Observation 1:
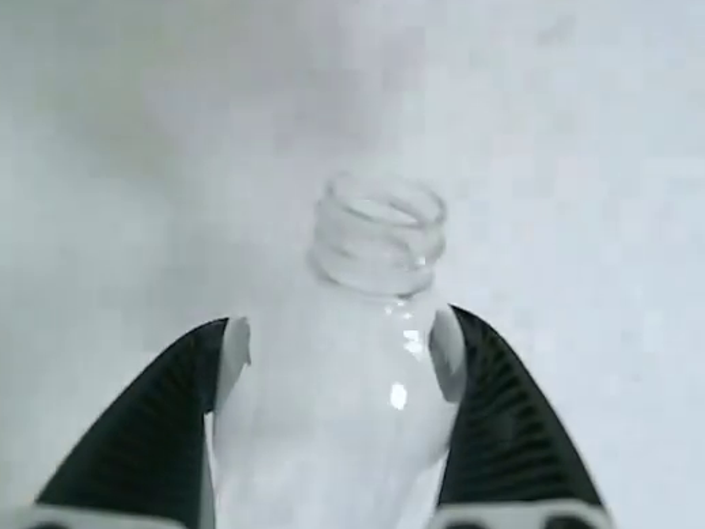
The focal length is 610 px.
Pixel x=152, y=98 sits 15.8 cm from the camera.
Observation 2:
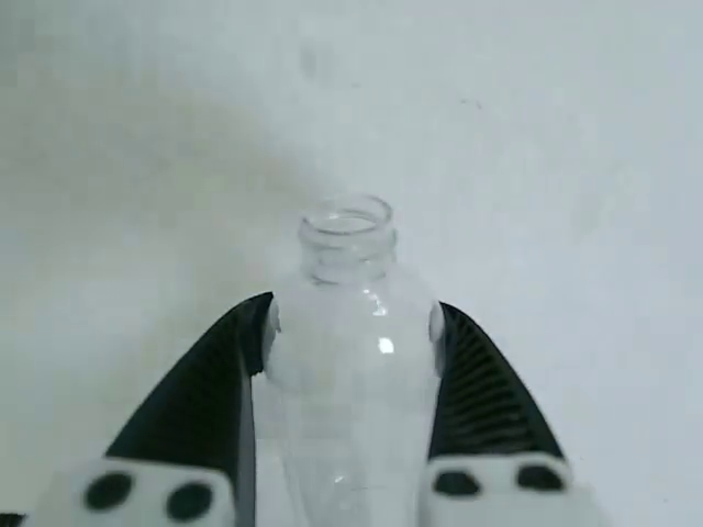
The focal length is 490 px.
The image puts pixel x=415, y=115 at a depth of 16.5 cm.
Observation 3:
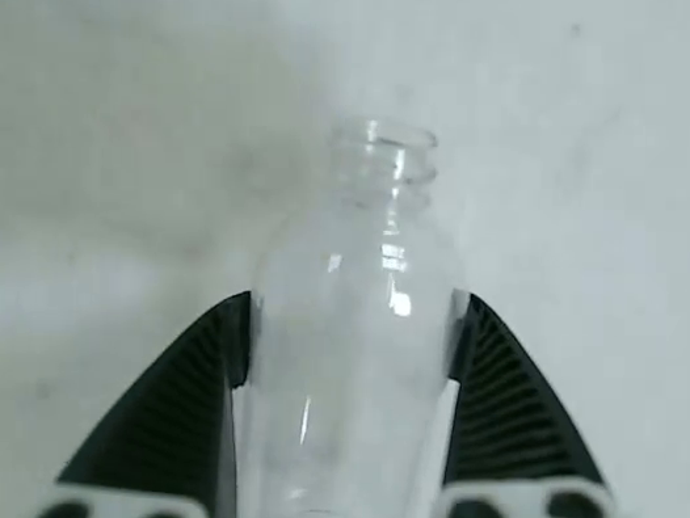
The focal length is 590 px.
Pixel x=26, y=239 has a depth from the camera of 13.5 cm.
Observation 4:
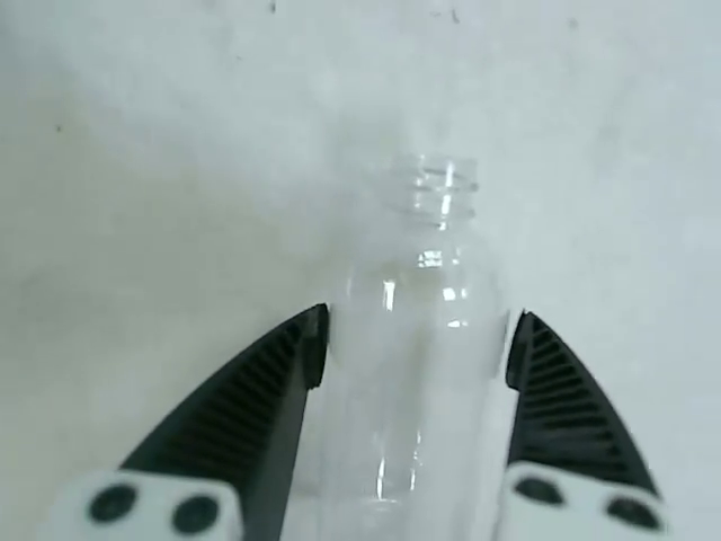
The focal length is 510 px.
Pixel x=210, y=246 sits 13.5 cm from the camera.
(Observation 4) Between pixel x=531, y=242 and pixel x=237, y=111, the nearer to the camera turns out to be pixel x=237, y=111.
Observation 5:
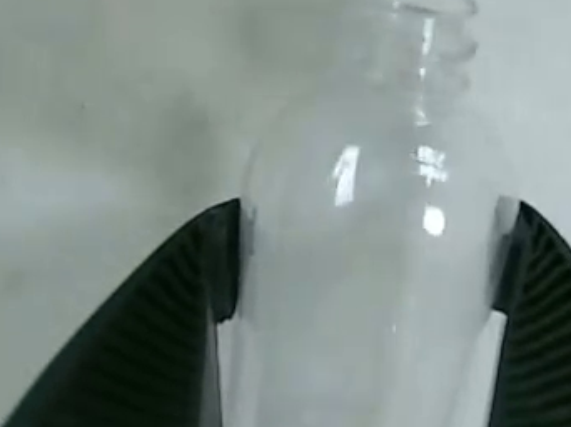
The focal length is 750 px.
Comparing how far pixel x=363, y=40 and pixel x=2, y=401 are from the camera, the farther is pixel x=2, y=401.
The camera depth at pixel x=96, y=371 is 9.7 cm.
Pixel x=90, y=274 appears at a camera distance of 14.8 cm.
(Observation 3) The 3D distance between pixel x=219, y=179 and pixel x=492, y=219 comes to 7.1 cm.
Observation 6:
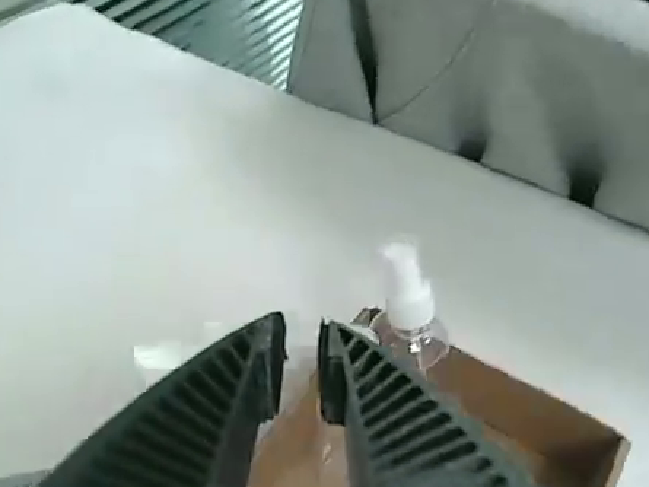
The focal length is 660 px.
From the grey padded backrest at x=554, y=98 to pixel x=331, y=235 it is 18.3 cm.
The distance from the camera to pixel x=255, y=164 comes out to 53.4 cm.
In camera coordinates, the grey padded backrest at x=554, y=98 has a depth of 45.2 cm.
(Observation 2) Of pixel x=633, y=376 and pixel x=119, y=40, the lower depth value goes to pixel x=119, y=40.
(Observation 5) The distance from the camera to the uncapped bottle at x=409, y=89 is 13.2 cm.
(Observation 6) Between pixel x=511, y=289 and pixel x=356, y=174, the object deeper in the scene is pixel x=356, y=174.
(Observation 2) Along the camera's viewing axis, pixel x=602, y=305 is 19.2 cm out.
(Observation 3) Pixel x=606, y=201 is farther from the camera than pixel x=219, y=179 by 2.2 cm.
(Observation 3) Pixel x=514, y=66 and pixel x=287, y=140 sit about 5.8 cm from each other.
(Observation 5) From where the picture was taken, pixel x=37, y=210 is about 14.1 cm away.
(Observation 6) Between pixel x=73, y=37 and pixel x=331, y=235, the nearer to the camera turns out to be pixel x=331, y=235.
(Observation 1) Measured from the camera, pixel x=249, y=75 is 16.0 cm away.
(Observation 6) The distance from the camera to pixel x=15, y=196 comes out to 50.7 cm.
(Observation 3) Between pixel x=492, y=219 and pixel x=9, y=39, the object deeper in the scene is pixel x=492, y=219.
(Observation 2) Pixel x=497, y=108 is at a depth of 16.7 cm.
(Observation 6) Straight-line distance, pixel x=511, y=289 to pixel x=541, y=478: 13.0 cm.
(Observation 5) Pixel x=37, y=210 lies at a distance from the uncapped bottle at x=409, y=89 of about 7.0 cm.
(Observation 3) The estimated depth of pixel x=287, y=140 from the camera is 13.8 cm.
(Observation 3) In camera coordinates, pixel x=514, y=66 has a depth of 14.2 cm.
